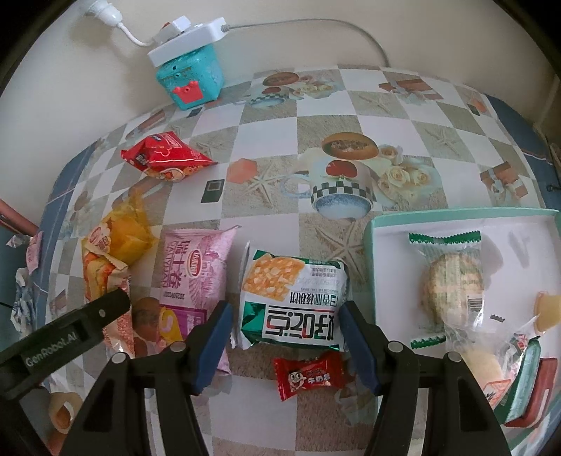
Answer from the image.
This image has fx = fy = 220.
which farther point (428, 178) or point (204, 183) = point (204, 183)
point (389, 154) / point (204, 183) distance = 18 cm
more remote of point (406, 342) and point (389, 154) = point (389, 154)
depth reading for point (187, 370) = 6 cm
